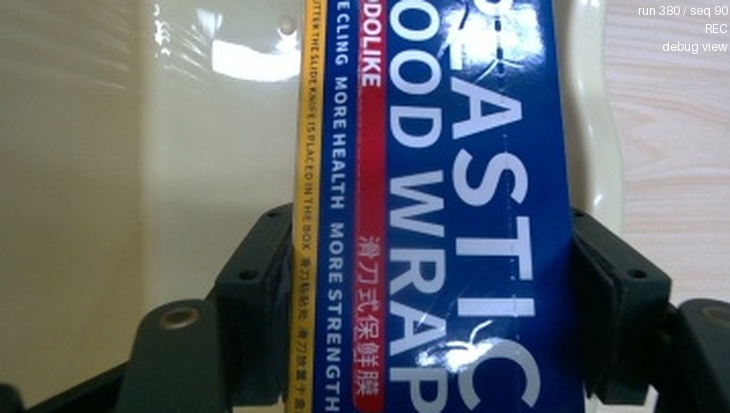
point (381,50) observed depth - 9 cm
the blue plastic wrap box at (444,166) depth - 9 cm
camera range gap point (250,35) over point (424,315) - 15 cm
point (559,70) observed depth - 9 cm
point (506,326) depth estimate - 8 cm
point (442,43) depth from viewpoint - 9 cm
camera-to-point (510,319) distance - 8 cm
